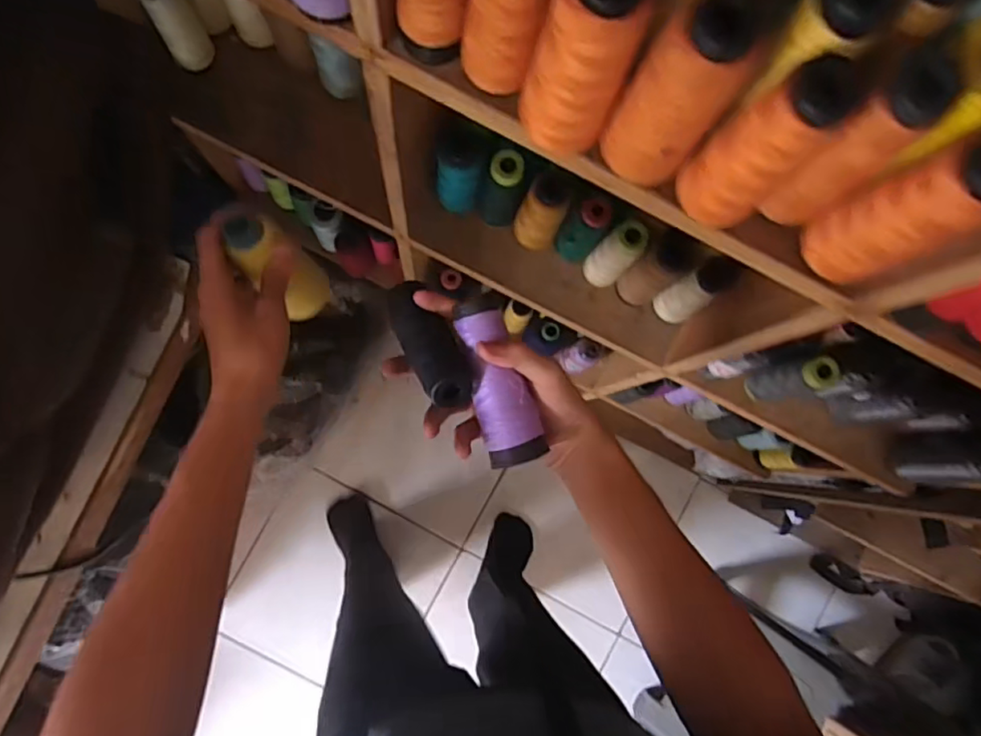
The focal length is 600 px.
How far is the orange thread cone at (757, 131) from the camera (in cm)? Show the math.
Edge pixels: (688, 217), (850, 59)
Real size ≈ 11.5 cm
Apparent size = √((850 - 688)² + (217 - 59)²) = 226 px
Depth = focal length · real size / apparent size = 600 · 11.5 / 226 = 30.5 cm
